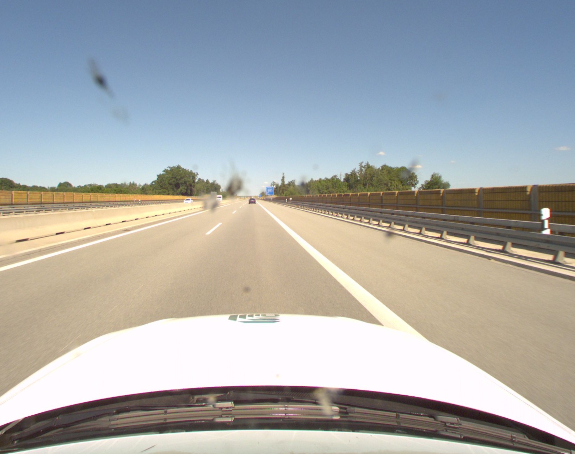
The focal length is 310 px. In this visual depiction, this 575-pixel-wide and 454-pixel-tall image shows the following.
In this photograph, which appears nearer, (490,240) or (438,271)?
(438,271)

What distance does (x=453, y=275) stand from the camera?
6.46m

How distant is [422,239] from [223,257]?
6.91 metres

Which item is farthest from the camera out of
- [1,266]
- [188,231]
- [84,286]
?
[188,231]

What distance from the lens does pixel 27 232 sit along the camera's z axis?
9.54 metres

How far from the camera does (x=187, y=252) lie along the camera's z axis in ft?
28.8

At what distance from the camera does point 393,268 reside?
6.96 meters

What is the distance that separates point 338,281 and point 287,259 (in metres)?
2.02

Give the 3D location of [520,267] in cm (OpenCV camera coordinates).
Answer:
(478, 79, 728)

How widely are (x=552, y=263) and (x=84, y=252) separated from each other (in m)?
11.4

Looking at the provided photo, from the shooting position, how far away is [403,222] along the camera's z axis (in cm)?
1374

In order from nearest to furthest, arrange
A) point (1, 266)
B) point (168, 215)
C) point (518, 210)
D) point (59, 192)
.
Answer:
1. point (1, 266)
2. point (518, 210)
3. point (168, 215)
4. point (59, 192)

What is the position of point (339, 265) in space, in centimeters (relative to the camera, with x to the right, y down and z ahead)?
(111, 81, 720)

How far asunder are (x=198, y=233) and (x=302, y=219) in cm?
983

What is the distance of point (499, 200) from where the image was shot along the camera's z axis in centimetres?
1062

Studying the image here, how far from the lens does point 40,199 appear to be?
29.8 meters

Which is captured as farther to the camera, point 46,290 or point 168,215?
point 168,215

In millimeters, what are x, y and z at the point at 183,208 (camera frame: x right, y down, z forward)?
(-11318, -1963, 32794)

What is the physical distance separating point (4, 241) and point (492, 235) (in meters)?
13.7

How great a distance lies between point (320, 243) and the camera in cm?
1054

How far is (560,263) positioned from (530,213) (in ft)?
9.15

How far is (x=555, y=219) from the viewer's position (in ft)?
29.0

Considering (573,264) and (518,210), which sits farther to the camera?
(518,210)
